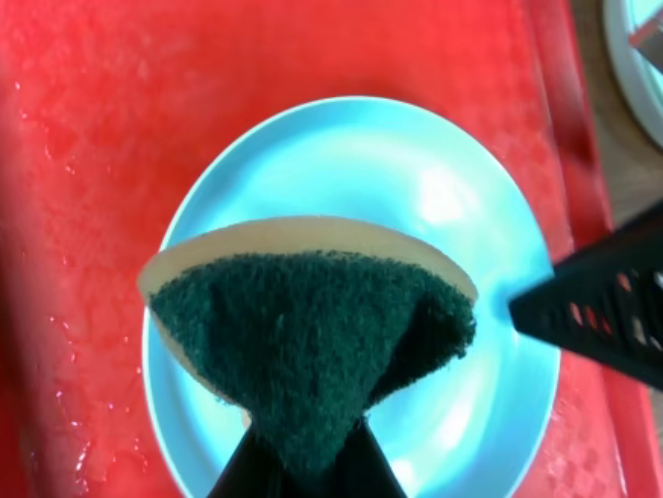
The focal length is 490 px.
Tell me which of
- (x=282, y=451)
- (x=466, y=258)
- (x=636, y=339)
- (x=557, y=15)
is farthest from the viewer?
(x=557, y=15)

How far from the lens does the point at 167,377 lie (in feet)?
0.549

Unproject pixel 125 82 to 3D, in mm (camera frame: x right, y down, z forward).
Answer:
(-75, -60, 174)

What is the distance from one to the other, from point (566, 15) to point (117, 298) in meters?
0.260

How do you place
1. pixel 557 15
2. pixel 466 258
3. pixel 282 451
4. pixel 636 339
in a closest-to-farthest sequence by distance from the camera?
pixel 282 451, pixel 636 339, pixel 466 258, pixel 557 15

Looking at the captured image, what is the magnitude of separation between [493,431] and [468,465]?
0.064 ft

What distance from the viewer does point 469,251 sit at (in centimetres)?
22.8

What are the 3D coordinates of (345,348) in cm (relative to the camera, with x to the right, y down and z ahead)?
(0.2, 1.5, 7.6)

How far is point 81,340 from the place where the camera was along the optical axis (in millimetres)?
162

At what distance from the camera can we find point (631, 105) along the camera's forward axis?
30.0 cm

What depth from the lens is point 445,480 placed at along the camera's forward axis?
0.220 meters

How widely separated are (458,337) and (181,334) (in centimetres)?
4.6

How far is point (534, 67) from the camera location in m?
0.269

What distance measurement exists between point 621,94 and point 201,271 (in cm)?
31.7

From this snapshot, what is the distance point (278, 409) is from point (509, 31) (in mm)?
255

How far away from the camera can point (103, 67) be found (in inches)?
6.74

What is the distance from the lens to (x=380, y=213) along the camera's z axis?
0.214 m

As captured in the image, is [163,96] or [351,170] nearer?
[163,96]

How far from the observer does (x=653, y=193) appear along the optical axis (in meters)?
0.313

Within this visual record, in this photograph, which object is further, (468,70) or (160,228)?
(468,70)

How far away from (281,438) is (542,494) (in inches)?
9.01

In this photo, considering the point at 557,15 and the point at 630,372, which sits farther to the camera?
the point at 557,15

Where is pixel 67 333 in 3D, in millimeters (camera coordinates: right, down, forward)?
(-88, 28, 160)
